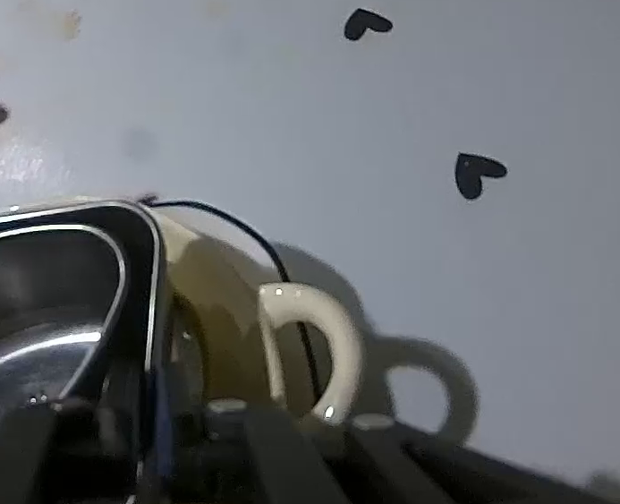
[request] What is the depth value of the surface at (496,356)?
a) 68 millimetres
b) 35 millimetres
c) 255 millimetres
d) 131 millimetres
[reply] c) 255 millimetres
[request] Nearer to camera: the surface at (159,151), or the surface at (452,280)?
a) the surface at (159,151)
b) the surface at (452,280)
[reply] b) the surface at (452,280)
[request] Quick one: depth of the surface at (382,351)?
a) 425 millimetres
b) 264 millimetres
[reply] b) 264 millimetres
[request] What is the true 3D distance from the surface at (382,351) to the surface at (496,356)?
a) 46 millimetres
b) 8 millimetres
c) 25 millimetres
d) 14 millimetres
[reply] a) 46 millimetres
